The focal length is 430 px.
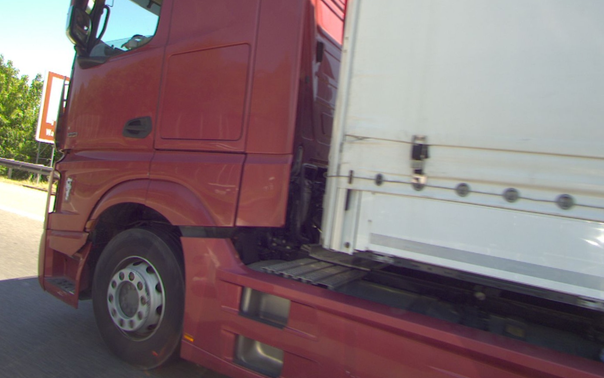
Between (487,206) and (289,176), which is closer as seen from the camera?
(487,206)

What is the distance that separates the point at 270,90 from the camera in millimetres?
2546

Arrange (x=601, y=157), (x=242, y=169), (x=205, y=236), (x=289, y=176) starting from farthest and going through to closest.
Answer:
1. (x=205, y=236)
2. (x=242, y=169)
3. (x=289, y=176)
4. (x=601, y=157)

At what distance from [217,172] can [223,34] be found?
1.08 metres

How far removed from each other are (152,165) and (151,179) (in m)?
0.20

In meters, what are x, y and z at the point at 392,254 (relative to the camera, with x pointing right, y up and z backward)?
(0.75, -0.53, -3.65)

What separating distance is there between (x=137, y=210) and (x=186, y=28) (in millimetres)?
1350

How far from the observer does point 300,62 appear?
7.97 ft

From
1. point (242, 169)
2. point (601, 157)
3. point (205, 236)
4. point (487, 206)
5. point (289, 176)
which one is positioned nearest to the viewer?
point (601, 157)

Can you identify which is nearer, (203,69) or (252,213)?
(252,213)

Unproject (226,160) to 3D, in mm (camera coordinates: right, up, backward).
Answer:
(-473, 175, -2665)

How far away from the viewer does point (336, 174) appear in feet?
7.71

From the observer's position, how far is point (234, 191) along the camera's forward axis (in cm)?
261

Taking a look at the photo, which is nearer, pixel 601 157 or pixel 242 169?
pixel 601 157

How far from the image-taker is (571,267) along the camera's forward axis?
1.84m

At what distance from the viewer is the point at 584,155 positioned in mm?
1828

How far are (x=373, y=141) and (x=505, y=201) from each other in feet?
2.18

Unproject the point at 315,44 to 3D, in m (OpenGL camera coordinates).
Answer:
(0.07, 0.78, -2.41)

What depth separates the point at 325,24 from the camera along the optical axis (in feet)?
7.82

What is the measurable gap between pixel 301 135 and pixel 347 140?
28cm

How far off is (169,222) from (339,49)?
153cm

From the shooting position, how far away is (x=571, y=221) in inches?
73.3

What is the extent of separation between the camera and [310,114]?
7.91 feet
